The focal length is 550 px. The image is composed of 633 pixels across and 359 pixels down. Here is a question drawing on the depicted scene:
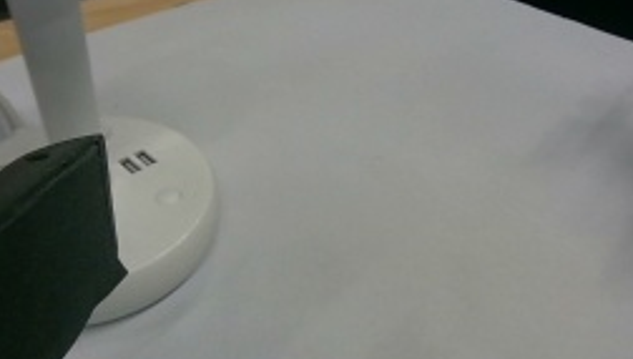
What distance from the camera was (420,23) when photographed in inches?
19.17

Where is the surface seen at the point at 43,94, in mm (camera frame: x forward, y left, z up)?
(207, 104, 33)

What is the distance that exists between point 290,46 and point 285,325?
0.253 m

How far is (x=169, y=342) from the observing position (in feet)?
0.766

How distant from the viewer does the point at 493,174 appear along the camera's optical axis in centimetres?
33.6

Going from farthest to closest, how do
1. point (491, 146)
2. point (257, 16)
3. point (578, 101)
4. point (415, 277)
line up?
point (257, 16) → point (578, 101) → point (491, 146) → point (415, 277)

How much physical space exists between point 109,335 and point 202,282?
0.146ft

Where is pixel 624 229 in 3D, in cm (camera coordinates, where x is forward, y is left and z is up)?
(31.0, -17.6, -2.9)

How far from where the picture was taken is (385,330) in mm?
248

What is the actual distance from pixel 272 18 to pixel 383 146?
0.187 m

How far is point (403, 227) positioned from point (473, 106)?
14.2 centimetres

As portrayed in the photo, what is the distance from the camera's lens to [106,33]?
0.417 meters

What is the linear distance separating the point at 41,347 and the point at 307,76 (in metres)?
0.343

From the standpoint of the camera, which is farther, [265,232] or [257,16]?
[257,16]

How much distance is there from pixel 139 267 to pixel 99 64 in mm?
216

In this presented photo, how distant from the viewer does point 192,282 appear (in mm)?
257

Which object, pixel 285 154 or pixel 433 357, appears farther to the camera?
pixel 285 154

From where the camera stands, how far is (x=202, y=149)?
328mm

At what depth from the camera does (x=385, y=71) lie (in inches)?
16.42

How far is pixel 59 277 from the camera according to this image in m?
0.078

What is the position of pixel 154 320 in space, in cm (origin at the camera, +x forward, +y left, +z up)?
(24.0, 6.9, -6.0)

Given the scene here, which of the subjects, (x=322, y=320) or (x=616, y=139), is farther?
(x=616, y=139)

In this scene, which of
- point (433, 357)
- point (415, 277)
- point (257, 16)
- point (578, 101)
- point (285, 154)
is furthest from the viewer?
point (257, 16)
